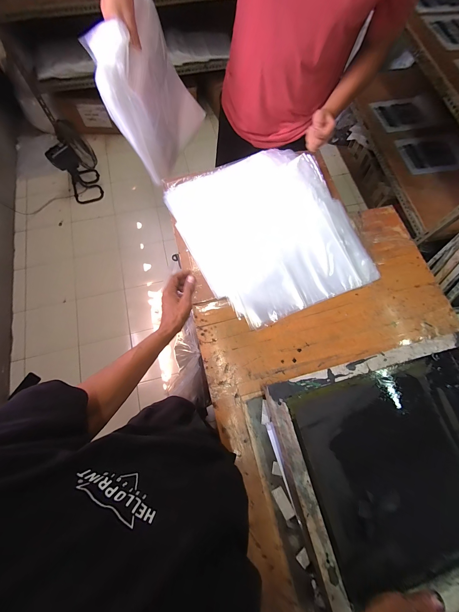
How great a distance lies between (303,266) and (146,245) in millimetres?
1201

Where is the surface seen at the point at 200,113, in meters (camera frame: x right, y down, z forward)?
(-0.110, -0.731, 0.919)

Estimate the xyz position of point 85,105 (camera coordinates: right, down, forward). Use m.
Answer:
(-1.008, -1.404, 1.691)

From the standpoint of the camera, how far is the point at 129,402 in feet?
4.055

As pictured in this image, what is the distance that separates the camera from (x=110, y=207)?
64.93 inches

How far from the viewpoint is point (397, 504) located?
514 millimetres

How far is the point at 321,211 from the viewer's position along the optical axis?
2.411 feet

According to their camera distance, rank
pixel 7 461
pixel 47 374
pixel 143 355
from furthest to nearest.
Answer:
pixel 47 374
pixel 143 355
pixel 7 461

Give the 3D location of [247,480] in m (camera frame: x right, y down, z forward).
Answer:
(0.040, 0.398, 0.552)

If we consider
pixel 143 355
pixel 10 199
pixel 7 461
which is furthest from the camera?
pixel 10 199

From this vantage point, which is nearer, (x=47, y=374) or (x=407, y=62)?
(x=47, y=374)

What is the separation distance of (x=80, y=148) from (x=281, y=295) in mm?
1686

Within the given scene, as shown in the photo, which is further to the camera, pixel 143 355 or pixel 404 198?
pixel 404 198

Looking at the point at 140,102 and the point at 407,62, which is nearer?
the point at 140,102

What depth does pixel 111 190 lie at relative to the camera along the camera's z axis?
1683mm

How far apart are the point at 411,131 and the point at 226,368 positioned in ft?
5.765

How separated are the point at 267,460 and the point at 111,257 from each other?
1.449 m

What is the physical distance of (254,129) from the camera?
33.49 inches

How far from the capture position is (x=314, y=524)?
1.517 ft

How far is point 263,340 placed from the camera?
655 millimetres

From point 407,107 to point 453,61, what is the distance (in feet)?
1.504

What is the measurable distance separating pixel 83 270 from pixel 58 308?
26.0cm

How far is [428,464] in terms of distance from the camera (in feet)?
1.807
